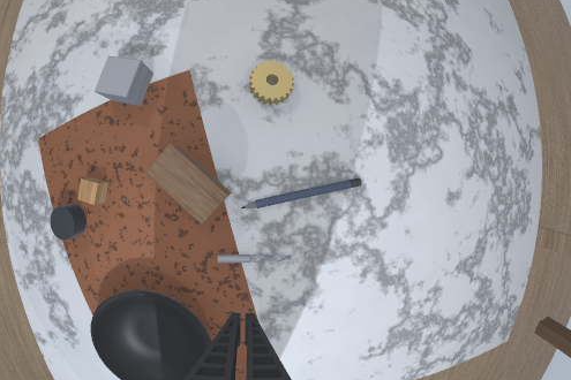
1. Estimate how far from the lens the drill bit @ (250,258) is.
Approximately 300 mm.
2. How far in front of the tool tip does the cube @ (92,190) sit along the tool axis, ignoring sideways offset?
Approximately 119 mm.
3. Is the gap between the fingertips and the bowl @ (148,340) smaller than 100 mm?
No.
4. how do i move the hand so it points straight at the cylinder @ (68,221), left/right and up/down
Left 217 mm, then up 48 mm.
5. Which direction and how far sideways to align the fingertips with the pen @ (303,194)?
Right 64 mm.
